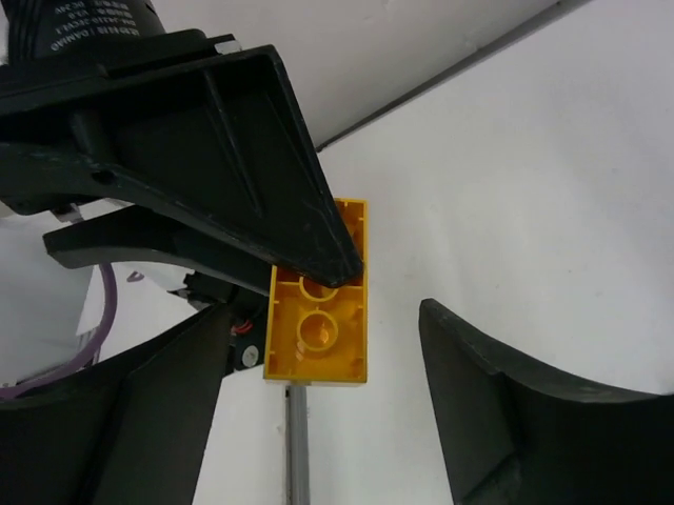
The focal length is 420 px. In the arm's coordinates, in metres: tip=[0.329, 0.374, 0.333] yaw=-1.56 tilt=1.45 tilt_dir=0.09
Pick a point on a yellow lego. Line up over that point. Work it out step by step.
Yellow lego: at (317, 323)
Where the gripper would land: (324, 309)
Gap right in the image ≈ 0.005 m
Gap up in the image ≈ -0.010 m
Image right, in the arm's axes = (cos(yaw), sin(yaw)) = (cos(-1.56), sin(-1.56)) = (0.011, -1.000)
Image up, in the arm's axes = (-sin(yaw), cos(yaw)) = (1.000, 0.011)
Move = gap right × image right + gap up × image up = 0.005 × (0.011, -1.000) + (-0.010) × (1.000, 0.011) = (-0.010, -0.005) m
Target = tip + move = (0.329, 0.374) + (-0.010, -0.005) = (0.319, 0.369) m
Length of the move = √((-0.010)² + (-0.005)²) = 0.011 m
Lined up already (within 0.02 m)? 0.011 < 0.02, so yes
